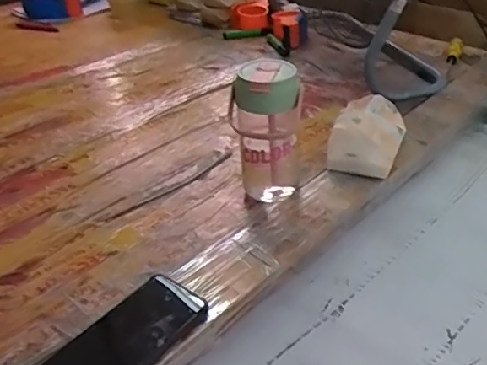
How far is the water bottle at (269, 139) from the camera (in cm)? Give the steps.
Edge pixels: (265, 58), (261, 202)
Real size ≈ 19.6 cm
Apparent size = √((265 − 261)² + (202 − 58)²) = 144 px
Focal length ≈ 530 px
Depth = focal length × real size / apparent size = 530 × 19.6 / 144 = 72.1 cm
